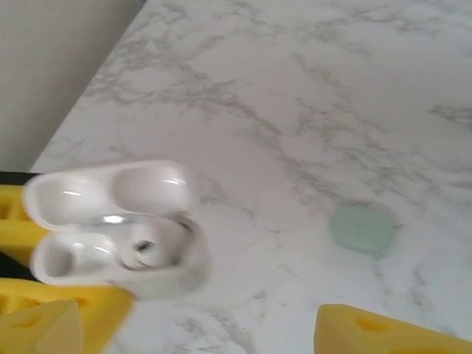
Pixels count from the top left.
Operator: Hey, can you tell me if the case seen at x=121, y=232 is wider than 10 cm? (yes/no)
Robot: no
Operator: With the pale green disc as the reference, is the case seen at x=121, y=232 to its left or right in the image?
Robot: left
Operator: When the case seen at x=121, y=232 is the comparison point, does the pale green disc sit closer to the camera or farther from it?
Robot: farther
